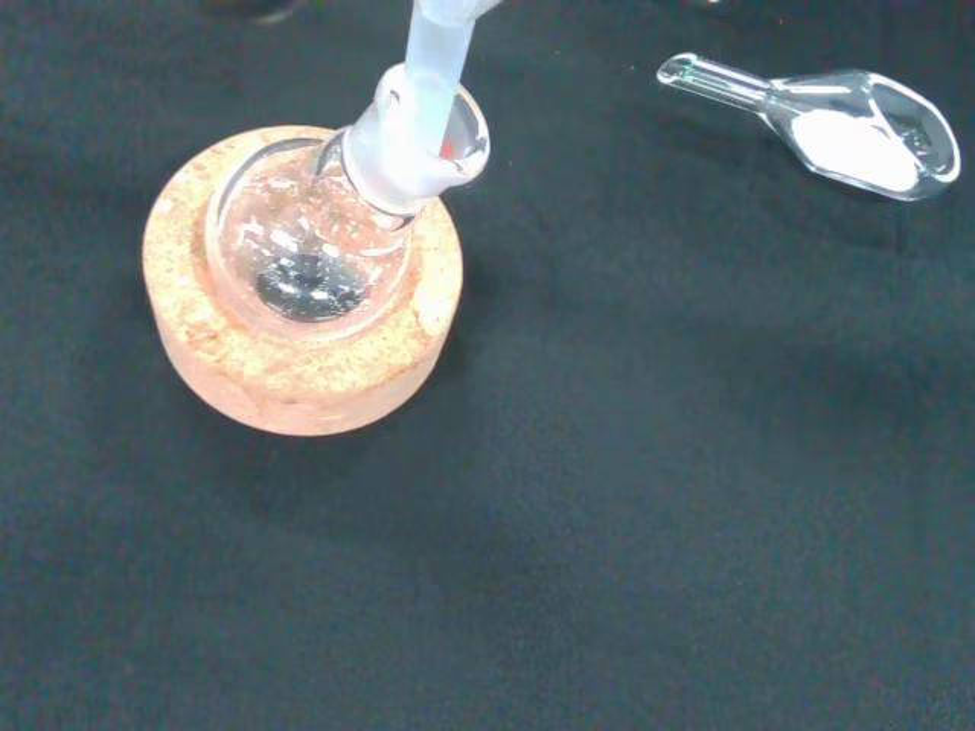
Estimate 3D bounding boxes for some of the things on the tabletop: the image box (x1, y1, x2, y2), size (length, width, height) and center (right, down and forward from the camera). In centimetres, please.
round cork ring: [143, 126, 463, 436], [7.7, 7.0, 3.1], [-4.9, -1.8, 24.3] cm

